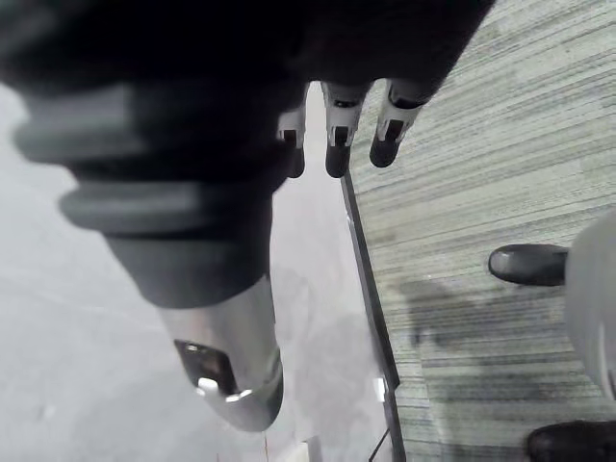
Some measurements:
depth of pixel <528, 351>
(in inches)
Around 19.9 inches
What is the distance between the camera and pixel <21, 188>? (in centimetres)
Around 18.7 centimetres
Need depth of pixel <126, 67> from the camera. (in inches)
Around 1.5 inches
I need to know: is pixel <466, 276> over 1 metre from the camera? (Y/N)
N
